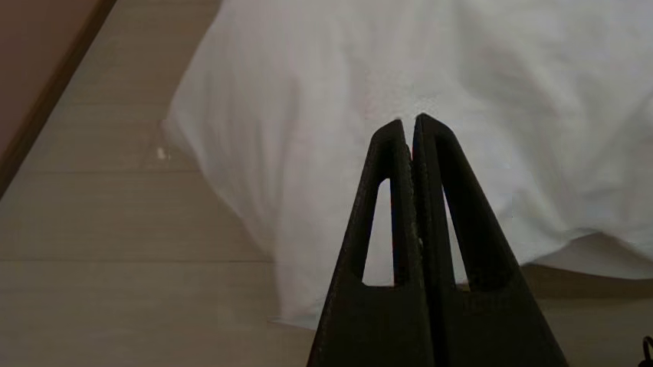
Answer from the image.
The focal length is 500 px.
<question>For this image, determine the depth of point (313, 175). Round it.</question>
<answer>Point (313, 175) lies at roughly 36 centimetres from the camera.</answer>
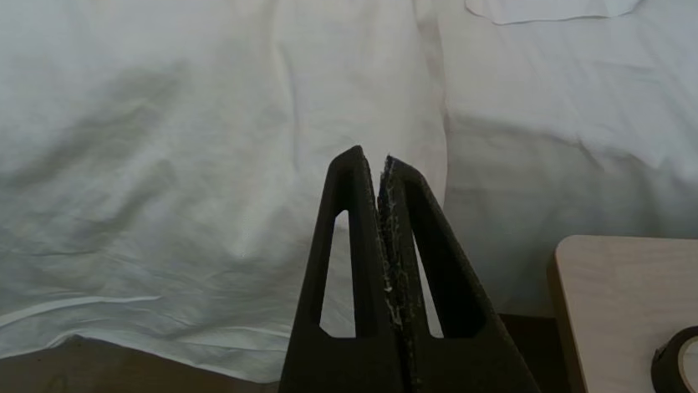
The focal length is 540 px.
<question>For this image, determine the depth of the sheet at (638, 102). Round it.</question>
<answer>The sheet at (638, 102) lies at roughly 35 centimetres from the camera.</answer>
